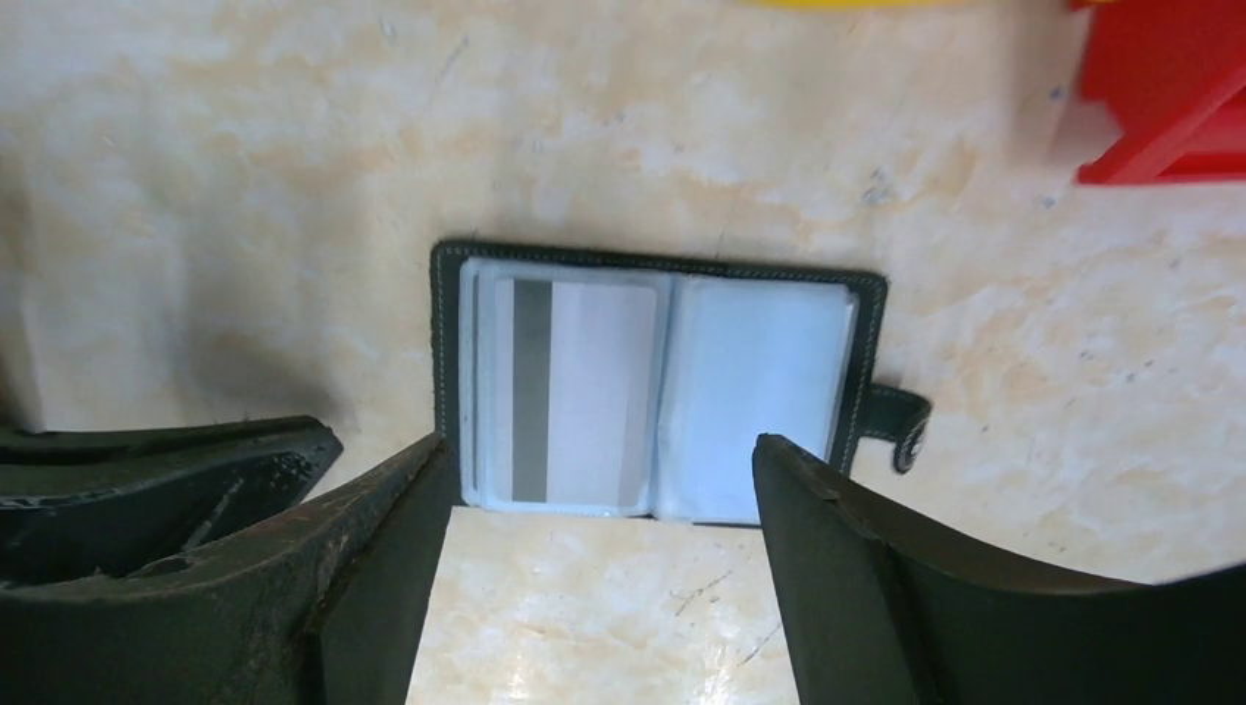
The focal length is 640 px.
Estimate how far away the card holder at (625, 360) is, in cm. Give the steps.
Real span ≈ 17.8 cm
Opposite edges: (436, 372), (925, 402)
Span in pixels = sqrt((925 - 436)^2 + (402 - 372)^2) = 490 px
Depth = focal length * real span / span in pixels = 640 * 17.8 / 490 = 23.2 cm
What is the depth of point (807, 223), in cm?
21.6
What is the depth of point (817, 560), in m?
0.105
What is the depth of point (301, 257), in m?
0.222
